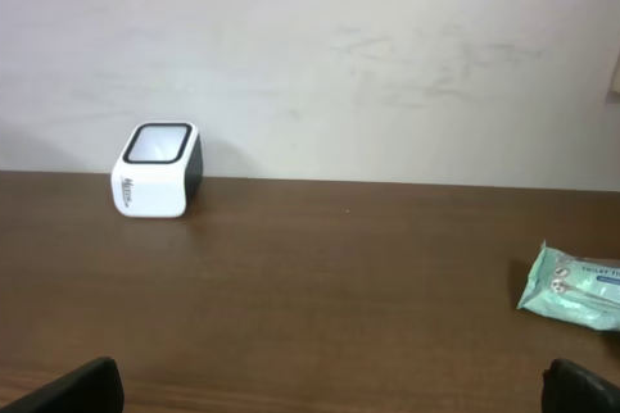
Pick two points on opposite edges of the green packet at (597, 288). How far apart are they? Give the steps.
True size ~ 5.8 cm
Endpoints: (590, 328), (602, 261)
Size in the image = sqrt((602 - 590)**2 + (328 - 261)**2) = 68 px
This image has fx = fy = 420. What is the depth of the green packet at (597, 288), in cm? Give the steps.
Depth = focal length * true size / size in the image = 420 * 5.8 / 68 = 35.8 cm
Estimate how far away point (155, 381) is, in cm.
30.5
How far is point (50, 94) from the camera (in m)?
0.60
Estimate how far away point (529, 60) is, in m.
0.53
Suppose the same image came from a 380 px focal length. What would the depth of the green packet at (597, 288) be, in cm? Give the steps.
Depth = focal length * true size / size in the image = 380 * 5.8 / 68 = 32.4 cm
